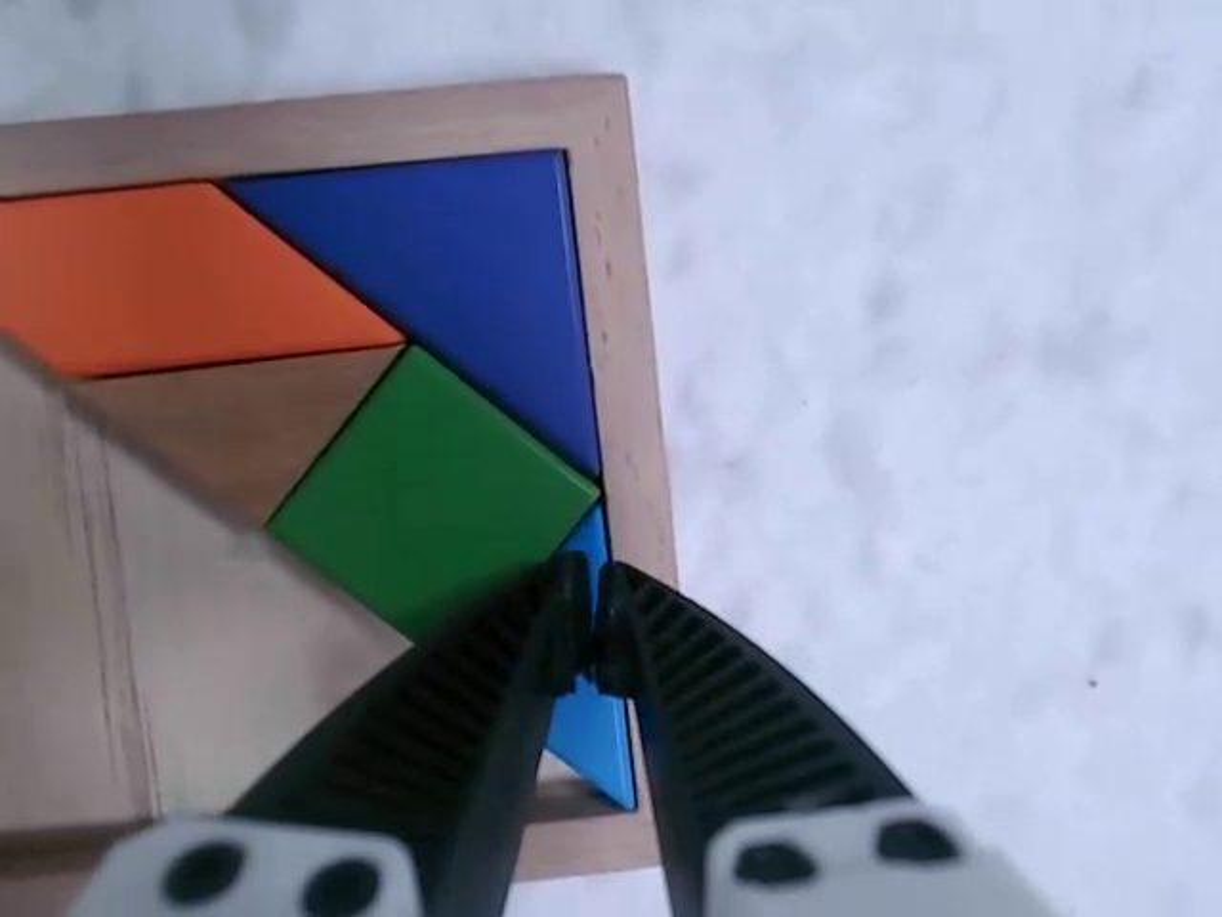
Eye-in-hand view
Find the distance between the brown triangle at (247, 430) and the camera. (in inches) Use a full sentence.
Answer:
From the lens, the brown triangle at (247, 430) is about 5.1 in away.
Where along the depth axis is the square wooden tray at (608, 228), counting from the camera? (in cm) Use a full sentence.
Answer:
The camera is separated from the square wooden tray at (608, 228) by 13.0 cm.
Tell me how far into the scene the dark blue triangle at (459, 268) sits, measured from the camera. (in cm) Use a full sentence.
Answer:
The estimated depth of the dark blue triangle at (459, 268) from the camera is 12.8 cm.
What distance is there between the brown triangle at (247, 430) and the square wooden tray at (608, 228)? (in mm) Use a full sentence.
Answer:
The distance of the brown triangle at (247, 430) from the square wooden tray at (608, 228) is about 62 mm.
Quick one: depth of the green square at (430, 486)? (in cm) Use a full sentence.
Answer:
Measured from the camera, the green square at (430, 486) is 13.2 cm away.
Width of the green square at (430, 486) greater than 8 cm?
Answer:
no
